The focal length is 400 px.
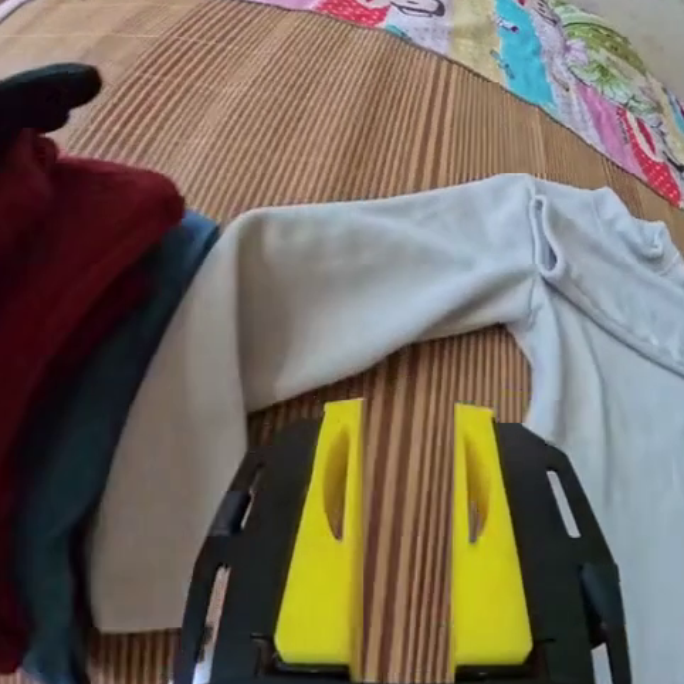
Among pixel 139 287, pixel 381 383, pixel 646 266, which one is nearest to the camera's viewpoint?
pixel 139 287

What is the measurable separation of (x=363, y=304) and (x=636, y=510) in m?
0.331

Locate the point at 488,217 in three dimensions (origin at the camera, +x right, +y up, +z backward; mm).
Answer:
(144, 130, -382)

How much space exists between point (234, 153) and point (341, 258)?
157 mm

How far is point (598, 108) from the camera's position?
67.5cm

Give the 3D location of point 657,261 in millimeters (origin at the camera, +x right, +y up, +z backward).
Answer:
(442, 136, -455)

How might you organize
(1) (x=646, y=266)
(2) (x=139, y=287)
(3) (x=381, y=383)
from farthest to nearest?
(1) (x=646, y=266) → (3) (x=381, y=383) → (2) (x=139, y=287)

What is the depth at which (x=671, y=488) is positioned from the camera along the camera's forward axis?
31.7cm

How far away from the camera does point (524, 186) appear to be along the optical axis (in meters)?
0.410

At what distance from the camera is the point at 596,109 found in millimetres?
670

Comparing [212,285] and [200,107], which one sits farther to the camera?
[200,107]

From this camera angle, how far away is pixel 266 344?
272 mm

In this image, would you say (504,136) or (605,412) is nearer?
(605,412)

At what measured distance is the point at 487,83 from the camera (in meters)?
0.531

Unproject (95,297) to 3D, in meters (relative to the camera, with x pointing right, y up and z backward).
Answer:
(-0.116, 0.024, -0.173)

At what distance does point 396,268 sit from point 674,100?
142.2cm

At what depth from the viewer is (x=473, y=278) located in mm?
328

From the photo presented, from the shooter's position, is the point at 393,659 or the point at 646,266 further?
the point at 646,266

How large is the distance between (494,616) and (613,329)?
41.9 centimetres

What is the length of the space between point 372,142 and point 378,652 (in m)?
0.455

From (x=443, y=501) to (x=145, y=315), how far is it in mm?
232

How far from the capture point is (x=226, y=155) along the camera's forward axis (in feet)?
1.137

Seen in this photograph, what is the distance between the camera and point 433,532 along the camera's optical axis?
258 millimetres
